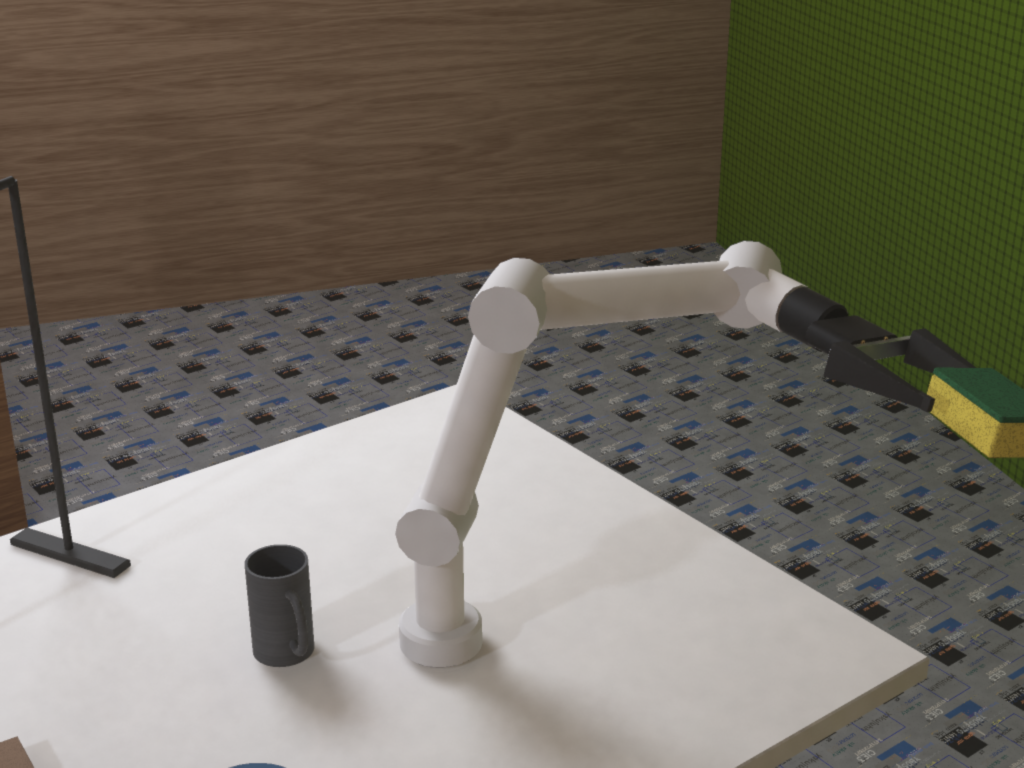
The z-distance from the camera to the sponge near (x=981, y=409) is 1.31 m.
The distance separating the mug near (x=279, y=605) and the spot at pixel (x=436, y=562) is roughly 0.17 m.
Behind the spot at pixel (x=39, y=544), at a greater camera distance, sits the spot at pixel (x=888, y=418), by 2.35 m.
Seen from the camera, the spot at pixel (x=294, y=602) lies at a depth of 1.55 m.
